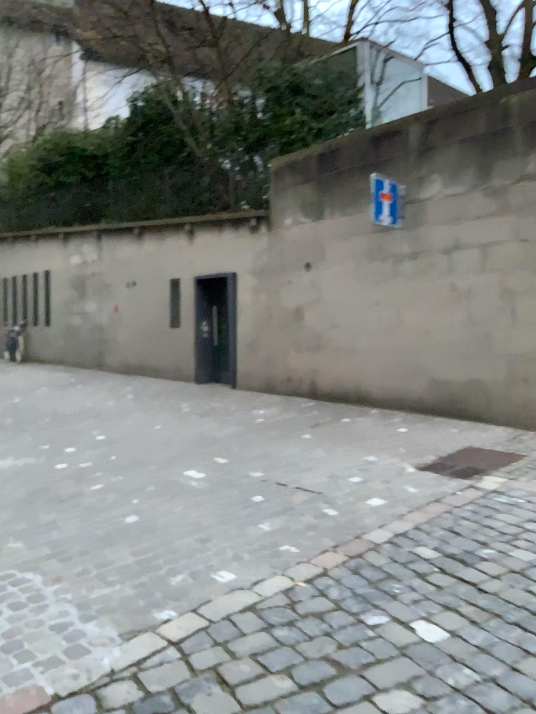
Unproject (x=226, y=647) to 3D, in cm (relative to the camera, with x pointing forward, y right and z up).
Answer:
(229, -16, -115)

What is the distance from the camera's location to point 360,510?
3.74 m

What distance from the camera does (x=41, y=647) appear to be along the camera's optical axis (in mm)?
2318

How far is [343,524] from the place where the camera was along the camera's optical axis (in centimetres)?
352

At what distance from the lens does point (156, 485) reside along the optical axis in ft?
14.3

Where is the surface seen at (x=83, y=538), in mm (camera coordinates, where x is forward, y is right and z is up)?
(3396, -1047, -1082)

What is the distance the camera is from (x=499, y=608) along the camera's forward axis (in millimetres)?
2531

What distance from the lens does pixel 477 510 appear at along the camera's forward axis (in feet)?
12.1

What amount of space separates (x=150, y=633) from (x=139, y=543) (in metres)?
0.92

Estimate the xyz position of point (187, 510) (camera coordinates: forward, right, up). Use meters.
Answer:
(3.80, -0.51, -1.03)

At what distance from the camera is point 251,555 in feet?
10.2

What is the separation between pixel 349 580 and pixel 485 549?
813 mm

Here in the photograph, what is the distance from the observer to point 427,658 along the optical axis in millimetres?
2197

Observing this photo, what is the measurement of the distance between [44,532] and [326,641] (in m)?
1.95

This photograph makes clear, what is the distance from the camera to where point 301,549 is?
10.4 feet
